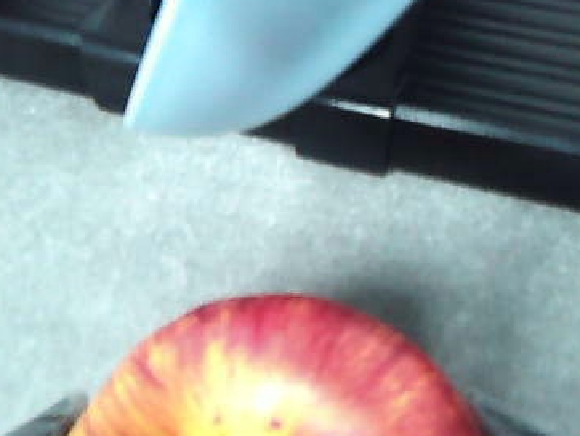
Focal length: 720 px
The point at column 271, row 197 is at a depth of 18.3 cm.
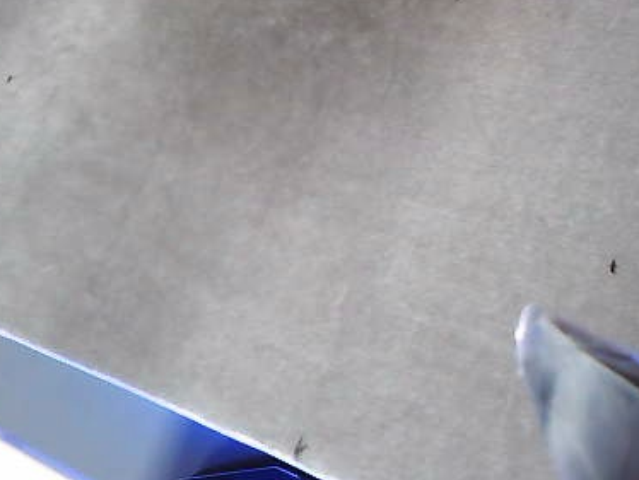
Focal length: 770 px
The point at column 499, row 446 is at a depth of 34.3 cm.
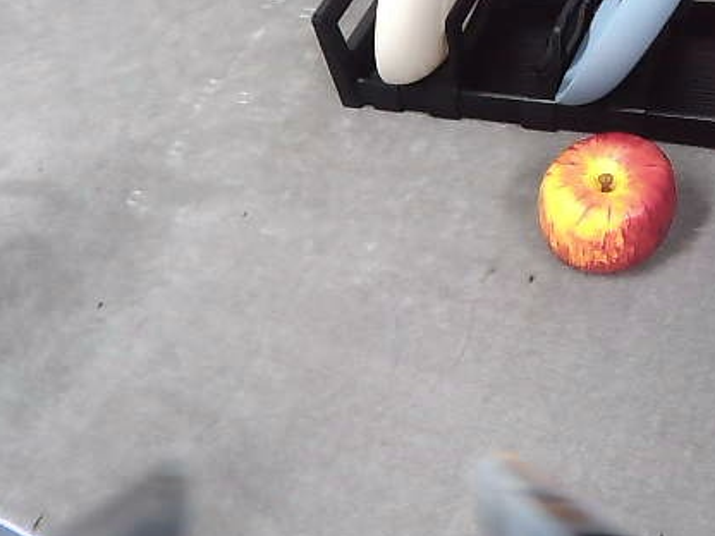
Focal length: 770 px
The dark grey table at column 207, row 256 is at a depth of 54.7 cm.
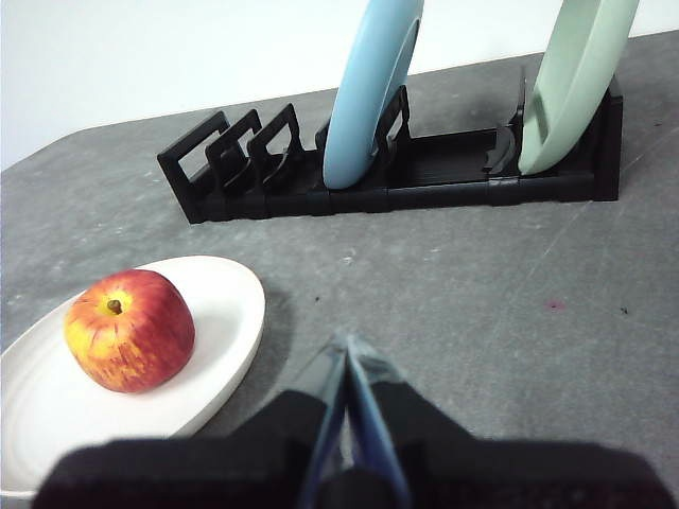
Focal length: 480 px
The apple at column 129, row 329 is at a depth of 27.8 cm.
